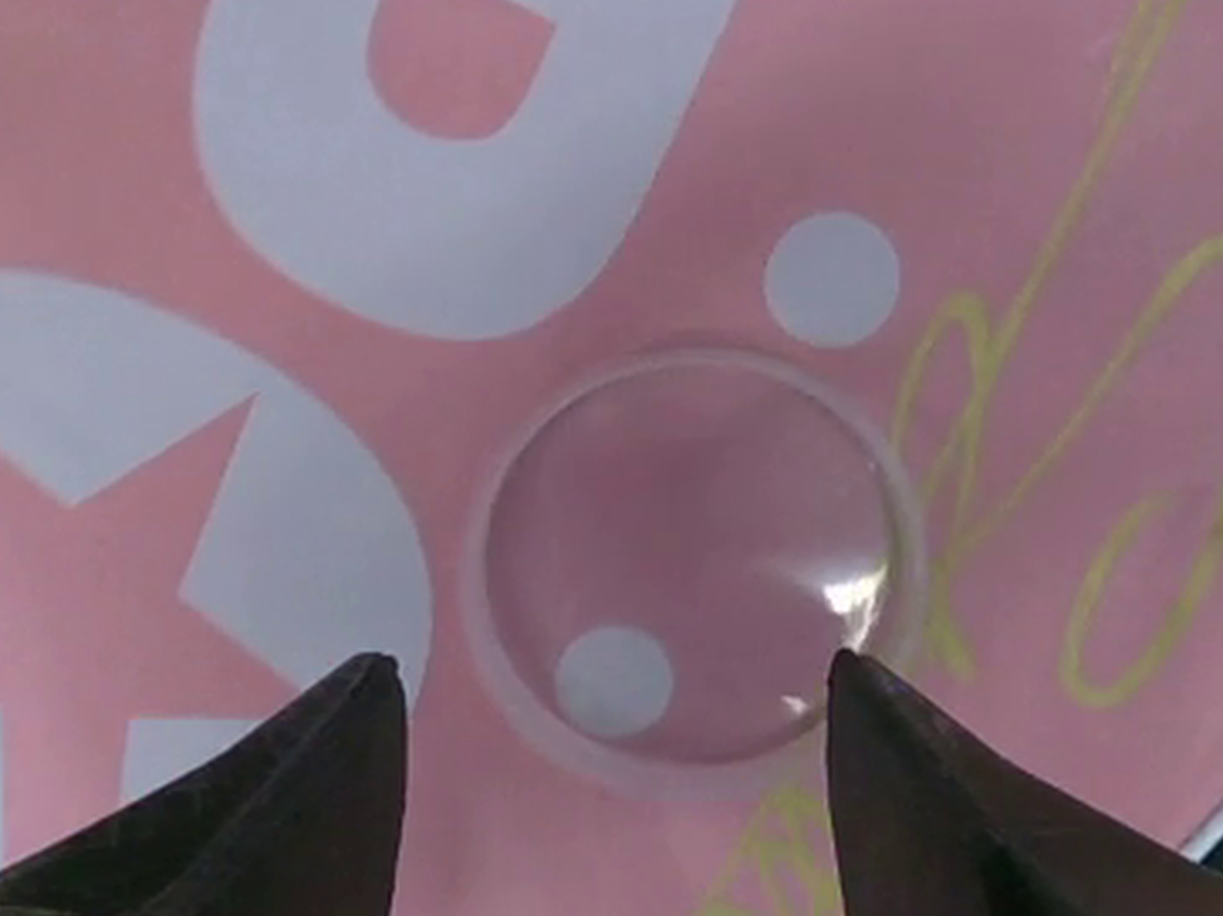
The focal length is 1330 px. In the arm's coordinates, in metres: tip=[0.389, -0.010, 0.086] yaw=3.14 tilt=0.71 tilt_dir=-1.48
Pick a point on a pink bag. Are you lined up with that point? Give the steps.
Pink bag: at (1143, 96)
Where the gripper would land if lowered straight down: (639, 594)
Offset right in the image ~ 0.068 m
Offset up in the image ~ 0.070 m
Image right, in the arm's axes = (cos(yaw), sin(yaw)) = (cos(3.14), sin(3.14)) = (-1.000, 0.002)
Image up, in the arm's axes = (-sin(yaw), cos(yaw)) = (-0.002, -1.000)
Move = offset right * image right + offset up * image up = 0.068 * (-1.000, 0.002) + 0.070 * (-0.002, -1.000) = (-0.068, -0.070) m
Goal = tip + move = (0.389, -0.010) + (-0.068, -0.070) = (0.321, -0.080) m
Distance to move = sqrt((-0.068)**2 + (-0.070)**2) = 0.098 m
Lined up (within 0.02 m)? 0.098 >= 0.02, so no
